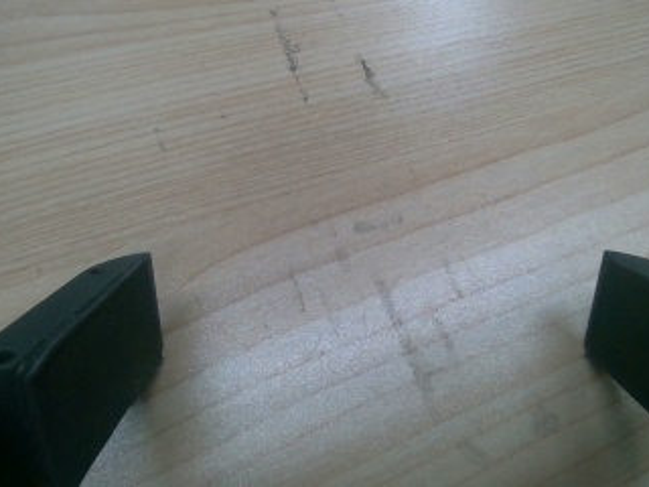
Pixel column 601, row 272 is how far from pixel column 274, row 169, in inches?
Somewhere around 3.1 in.
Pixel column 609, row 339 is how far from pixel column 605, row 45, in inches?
Somewhere around 4.1 in.
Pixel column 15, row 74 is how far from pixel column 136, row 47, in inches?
Somewhere around 1.5 in.
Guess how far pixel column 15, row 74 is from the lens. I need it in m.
Looks like 0.134 m.
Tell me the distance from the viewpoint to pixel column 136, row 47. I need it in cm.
About 13.9 cm.
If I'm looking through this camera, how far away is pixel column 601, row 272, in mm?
Maybe 81 mm.
